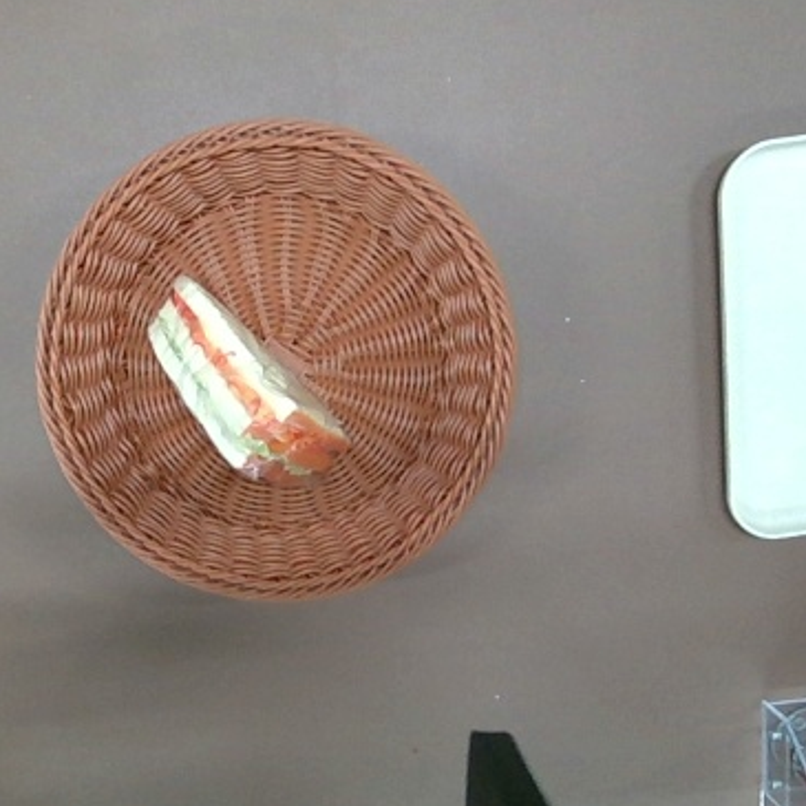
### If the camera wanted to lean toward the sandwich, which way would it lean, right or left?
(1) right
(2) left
(2)

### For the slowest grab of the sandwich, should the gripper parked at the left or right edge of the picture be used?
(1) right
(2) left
(1)

